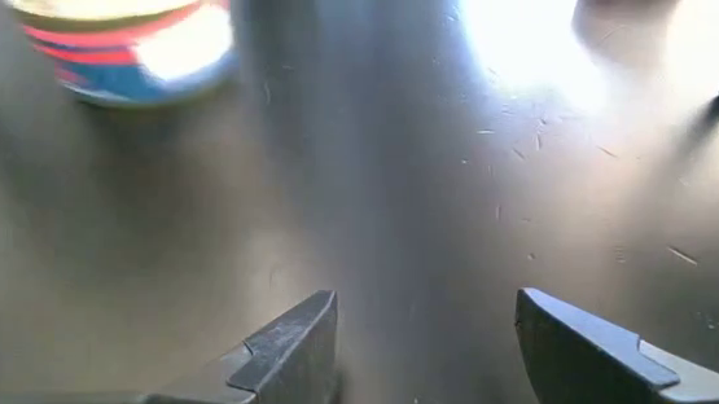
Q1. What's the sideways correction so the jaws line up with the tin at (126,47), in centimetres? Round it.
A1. 12 left

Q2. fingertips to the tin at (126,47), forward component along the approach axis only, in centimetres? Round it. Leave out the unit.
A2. 10

